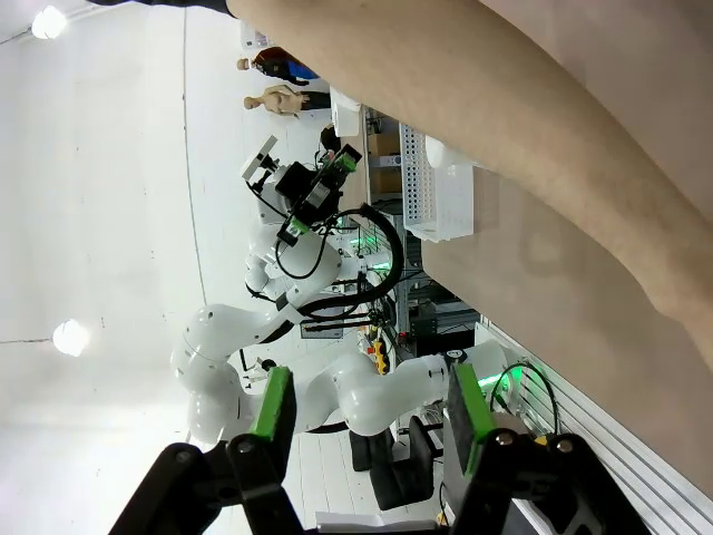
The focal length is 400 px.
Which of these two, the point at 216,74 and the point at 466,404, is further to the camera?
the point at 216,74

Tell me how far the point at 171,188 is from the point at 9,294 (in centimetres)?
274.3

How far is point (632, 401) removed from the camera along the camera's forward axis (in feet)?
1.100

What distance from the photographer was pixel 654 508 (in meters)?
0.400

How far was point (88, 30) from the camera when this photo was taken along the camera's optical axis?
3.566 m

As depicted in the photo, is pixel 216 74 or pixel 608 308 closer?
pixel 608 308

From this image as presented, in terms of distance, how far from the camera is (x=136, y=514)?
0.249 feet

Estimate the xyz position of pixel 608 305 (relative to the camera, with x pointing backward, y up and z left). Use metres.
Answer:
(-0.374, -0.034, -0.269)

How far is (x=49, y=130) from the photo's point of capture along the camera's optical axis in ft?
12.211

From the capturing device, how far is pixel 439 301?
7.877 ft

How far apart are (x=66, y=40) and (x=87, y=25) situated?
338mm

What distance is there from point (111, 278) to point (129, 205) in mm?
943

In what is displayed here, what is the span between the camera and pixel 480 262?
689 millimetres

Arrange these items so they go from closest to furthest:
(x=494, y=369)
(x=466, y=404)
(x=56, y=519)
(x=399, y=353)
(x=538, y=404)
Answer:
1. (x=466, y=404)
2. (x=538, y=404)
3. (x=494, y=369)
4. (x=399, y=353)
5. (x=56, y=519)

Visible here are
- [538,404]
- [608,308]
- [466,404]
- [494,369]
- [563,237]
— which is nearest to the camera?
[466,404]

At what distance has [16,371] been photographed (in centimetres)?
404.4

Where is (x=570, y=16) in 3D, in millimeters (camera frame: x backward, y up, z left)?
(-346, 295, -243)

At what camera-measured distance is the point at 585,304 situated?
414 millimetres

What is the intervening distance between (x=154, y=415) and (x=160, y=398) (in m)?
0.332

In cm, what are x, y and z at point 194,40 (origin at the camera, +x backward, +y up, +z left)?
(-413.0, 290.0, 203.1)

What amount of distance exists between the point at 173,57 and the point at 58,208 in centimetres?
235.6

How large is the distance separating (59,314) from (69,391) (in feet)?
3.319
